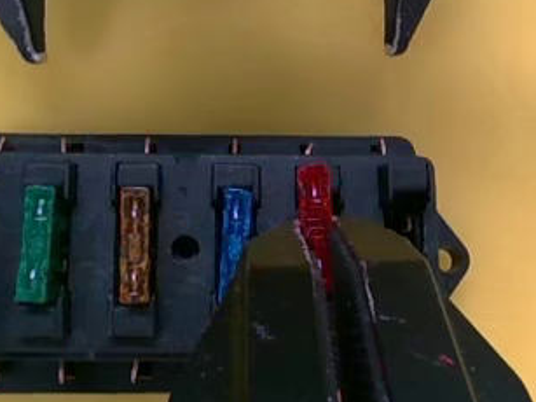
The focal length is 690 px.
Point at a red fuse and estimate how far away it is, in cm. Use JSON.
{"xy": [313, 177], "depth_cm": 10.9}
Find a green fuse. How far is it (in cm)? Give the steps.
Position in the image: (37, 282)
Endpoints: (35, 302), (42, 185)
Apparent size = √((42 - 35)² + (302 - 185)²) = 117 px
Actual size ≈ 1.9 cm
Distance from the camera = focal length · actual size / apparent size = 690 · 1.9 / 117 = 11.2 cm
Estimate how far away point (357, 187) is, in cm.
12.4
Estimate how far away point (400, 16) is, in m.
0.132
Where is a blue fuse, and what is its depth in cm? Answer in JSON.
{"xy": [234, 198], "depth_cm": 11.5}
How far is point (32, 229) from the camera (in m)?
0.111
